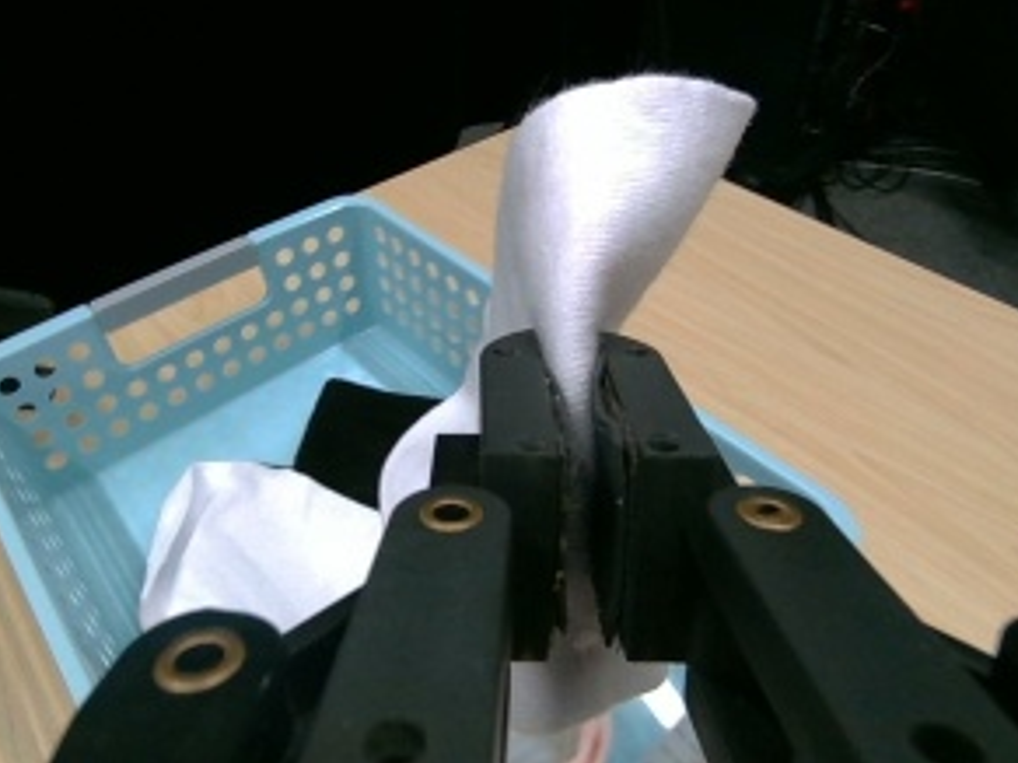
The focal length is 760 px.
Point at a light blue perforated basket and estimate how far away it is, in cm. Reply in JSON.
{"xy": [82, 425], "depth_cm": 35.0}
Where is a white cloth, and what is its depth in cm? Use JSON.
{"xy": [624, 145], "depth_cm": 10.0}
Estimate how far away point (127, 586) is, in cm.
32.0
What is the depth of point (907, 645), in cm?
5.3
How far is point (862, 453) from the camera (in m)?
0.365
